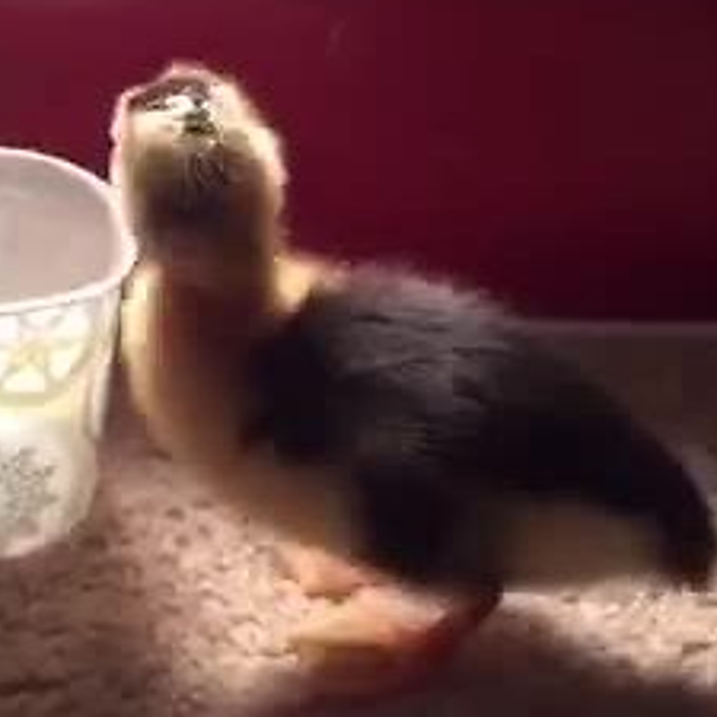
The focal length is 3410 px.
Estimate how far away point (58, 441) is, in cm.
68.5
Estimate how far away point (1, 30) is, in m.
0.719
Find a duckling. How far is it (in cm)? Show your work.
Position in the image: (371, 406)
Edges: (109, 170), (702, 584)
Size in the image = √((702 − 109)² + (584 − 170)²) = 723 px
Real size ≈ 13.4 cm
Distance from the camera = focal length × real size ÷ size in the image = 3410 × 13.4 ÷ 723 = 63.2 cm
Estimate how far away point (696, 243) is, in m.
0.751
